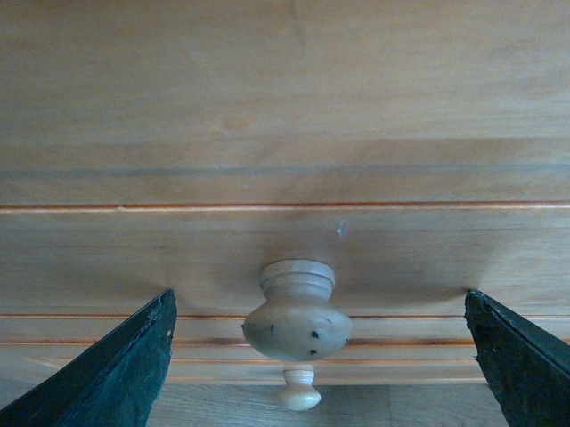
As shown by the wrist cam, the gripper reaches the round pale knob at <299, 396> in aim by moving down.
Only counting the approach direction, the round pale knob at <299, 396> is forward of the fingertip plane by 1.9 inches.
